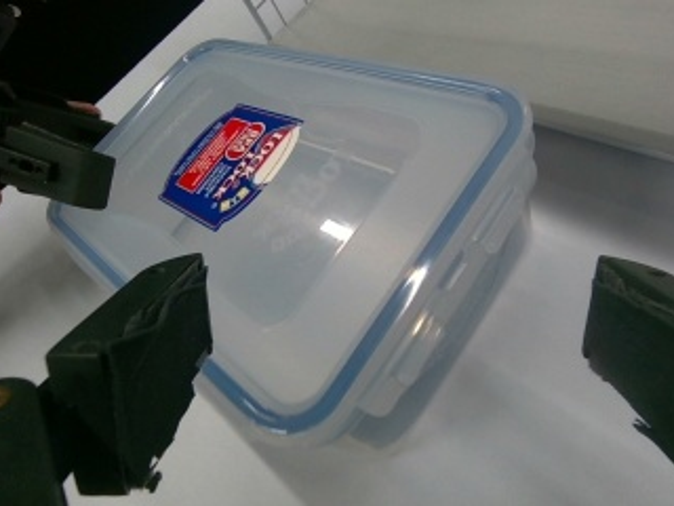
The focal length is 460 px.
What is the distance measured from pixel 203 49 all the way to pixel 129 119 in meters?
0.049

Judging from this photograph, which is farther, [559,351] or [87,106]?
[87,106]

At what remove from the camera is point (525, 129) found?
125mm

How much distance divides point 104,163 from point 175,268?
122 millimetres

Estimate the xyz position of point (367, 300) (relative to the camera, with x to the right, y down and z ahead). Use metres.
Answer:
(0.008, 0.012, 0.118)

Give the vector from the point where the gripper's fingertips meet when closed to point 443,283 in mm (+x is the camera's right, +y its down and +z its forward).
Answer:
(14, 2, 8)

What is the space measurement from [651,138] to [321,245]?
0.138 m

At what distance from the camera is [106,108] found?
415 millimetres

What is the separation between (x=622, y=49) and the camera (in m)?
0.194

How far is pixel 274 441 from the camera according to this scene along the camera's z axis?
0.115 m

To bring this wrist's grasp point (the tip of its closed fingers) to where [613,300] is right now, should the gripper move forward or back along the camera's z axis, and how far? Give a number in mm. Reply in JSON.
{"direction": "back", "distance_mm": 33}

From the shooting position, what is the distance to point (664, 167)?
0.559 feet

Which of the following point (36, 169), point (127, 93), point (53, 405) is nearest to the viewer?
point (53, 405)

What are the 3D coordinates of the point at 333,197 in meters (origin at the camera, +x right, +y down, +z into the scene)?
(-0.001, -0.017, 0.140)

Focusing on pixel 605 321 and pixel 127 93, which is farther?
pixel 127 93

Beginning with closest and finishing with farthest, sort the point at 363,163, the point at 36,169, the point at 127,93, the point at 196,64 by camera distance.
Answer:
the point at 363,163 < the point at 36,169 < the point at 196,64 < the point at 127,93

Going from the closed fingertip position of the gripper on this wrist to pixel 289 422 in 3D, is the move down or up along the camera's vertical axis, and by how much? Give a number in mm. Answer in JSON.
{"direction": "down", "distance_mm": 35}

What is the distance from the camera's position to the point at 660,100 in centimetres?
17.4

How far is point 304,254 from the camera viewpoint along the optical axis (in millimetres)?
134

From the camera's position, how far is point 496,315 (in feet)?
0.565

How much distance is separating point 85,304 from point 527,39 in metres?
0.288

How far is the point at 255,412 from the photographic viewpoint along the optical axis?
118 millimetres

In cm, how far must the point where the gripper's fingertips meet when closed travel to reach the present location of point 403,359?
2.2

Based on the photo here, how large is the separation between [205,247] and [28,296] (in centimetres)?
22.7

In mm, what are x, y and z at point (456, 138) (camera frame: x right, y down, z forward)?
(34, -33, 131)

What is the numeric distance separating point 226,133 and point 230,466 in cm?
13.5

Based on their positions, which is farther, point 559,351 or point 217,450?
point 217,450
